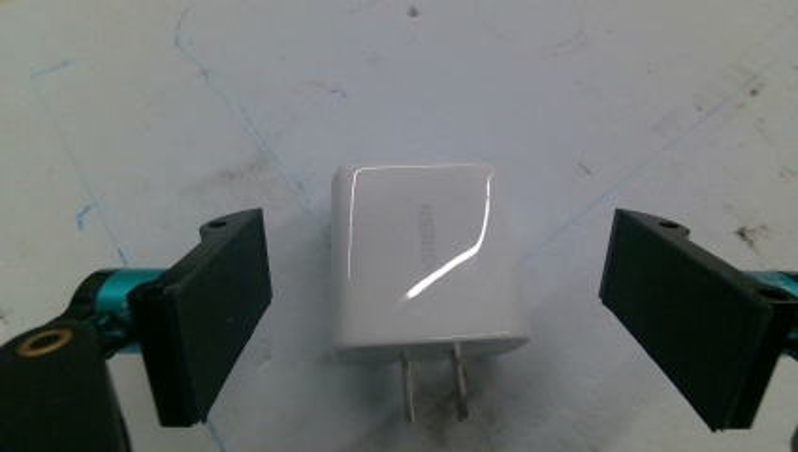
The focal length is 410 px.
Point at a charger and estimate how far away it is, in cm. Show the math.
Location: (428, 296)
Edge pixels: (334, 294), (520, 290)
Span in the image = sqrt((520 - 334)^2 + (294 - 290)^2) = 186 px
Actual span ≈ 4.4 cm
Distance = focal length * actual span / span in the image = 410 * 4.4 / 186 = 9.7 cm
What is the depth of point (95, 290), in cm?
7.2
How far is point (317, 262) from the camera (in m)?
0.126
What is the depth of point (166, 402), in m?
0.066
